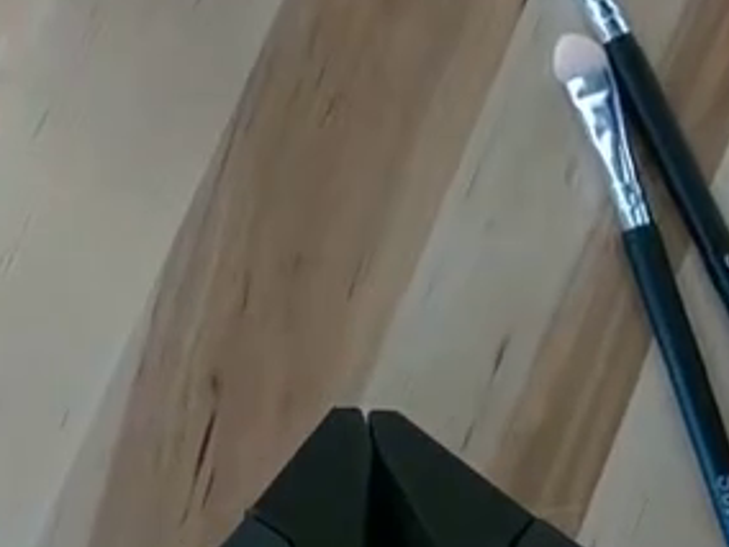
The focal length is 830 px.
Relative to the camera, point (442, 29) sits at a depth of 162 mm.
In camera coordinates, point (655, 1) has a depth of 163 mm.
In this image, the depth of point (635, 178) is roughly 152 mm.
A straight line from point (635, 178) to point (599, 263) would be 16 mm long.
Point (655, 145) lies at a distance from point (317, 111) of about 62 mm.
